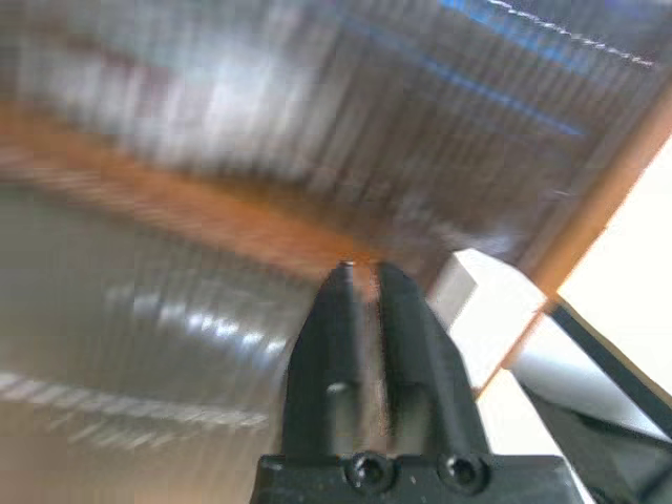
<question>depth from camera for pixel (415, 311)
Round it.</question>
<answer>8 centimeters</answer>
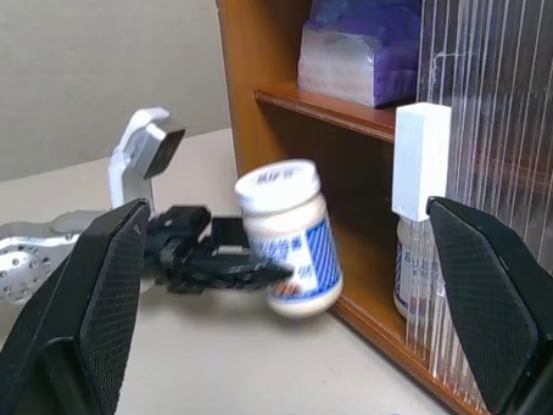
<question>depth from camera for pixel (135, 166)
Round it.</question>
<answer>31 centimeters</answer>
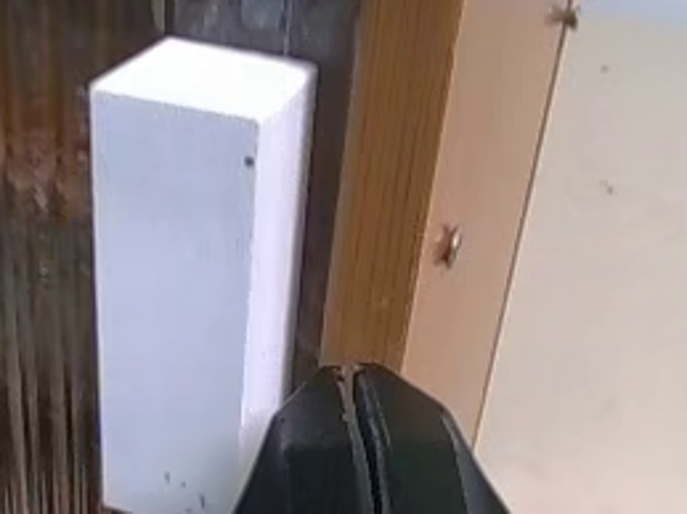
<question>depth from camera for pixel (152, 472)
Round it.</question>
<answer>11 centimeters</answer>
